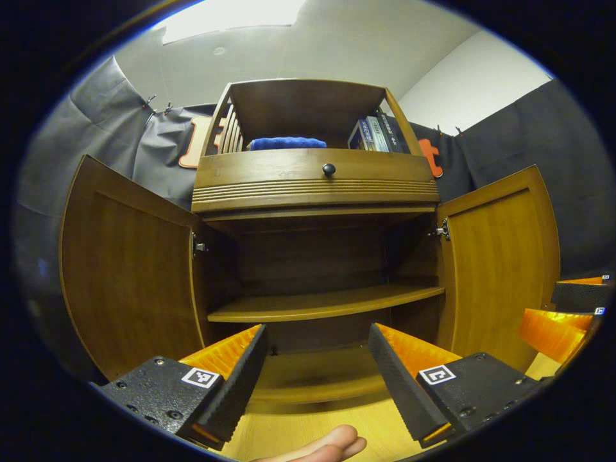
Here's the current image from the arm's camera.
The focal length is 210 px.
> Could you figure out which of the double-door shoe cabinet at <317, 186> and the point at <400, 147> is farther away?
the point at <400, 147>
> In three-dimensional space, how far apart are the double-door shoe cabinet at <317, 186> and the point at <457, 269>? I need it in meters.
0.350 meters
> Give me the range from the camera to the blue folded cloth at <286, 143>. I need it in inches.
16.7 inches
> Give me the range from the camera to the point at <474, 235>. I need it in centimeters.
29.8 centimeters
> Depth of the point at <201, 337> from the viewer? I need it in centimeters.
29.4 centimeters
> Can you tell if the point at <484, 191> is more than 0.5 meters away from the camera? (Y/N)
N
